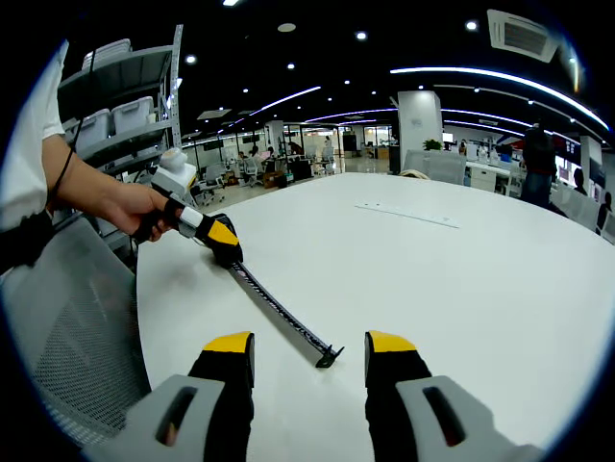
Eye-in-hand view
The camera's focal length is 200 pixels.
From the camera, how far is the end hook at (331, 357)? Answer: Roughly 156mm from the viewpoint.
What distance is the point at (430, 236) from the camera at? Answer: Maybe 360mm.
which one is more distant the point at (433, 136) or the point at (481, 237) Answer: The point at (433, 136), it's more distant.
